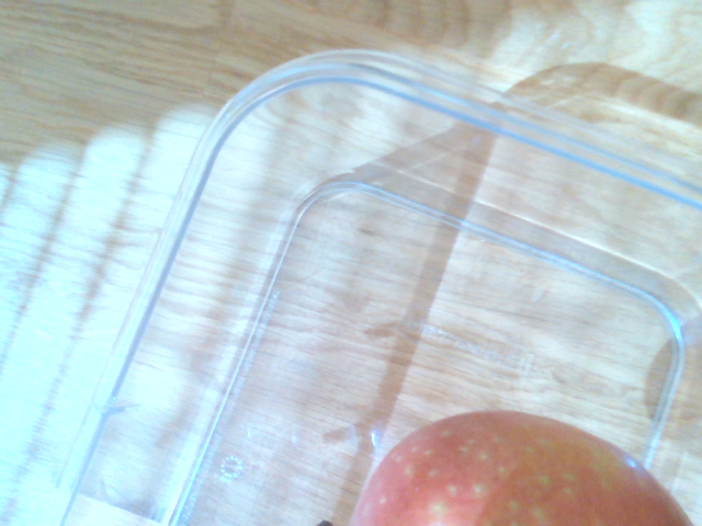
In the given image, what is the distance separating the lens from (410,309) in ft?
0.806

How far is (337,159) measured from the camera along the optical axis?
0.251 metres

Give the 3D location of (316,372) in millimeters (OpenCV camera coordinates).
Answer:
(-13, 43, 245)

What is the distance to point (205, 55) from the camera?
0.255m

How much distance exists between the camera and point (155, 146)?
0.830ft

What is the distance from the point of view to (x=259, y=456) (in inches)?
9.57

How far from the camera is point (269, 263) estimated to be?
248 millimetres

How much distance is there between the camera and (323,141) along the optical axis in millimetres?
251

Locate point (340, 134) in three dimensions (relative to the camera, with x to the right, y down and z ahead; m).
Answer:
(-0.004, -0.046, 0.251)

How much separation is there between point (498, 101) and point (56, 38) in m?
0.170

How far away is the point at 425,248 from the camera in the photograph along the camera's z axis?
0.247 metres

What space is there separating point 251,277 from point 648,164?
15.3 cm

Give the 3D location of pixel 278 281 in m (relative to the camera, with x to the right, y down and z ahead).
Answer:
(-0.028, 0.009, 0.248)

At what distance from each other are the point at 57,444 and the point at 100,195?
93 millimetres

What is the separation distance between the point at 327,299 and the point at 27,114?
13.4 cm

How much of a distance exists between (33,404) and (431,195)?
0.545 ft

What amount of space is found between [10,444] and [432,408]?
15.5 cm

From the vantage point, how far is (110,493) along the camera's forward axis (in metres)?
0.244
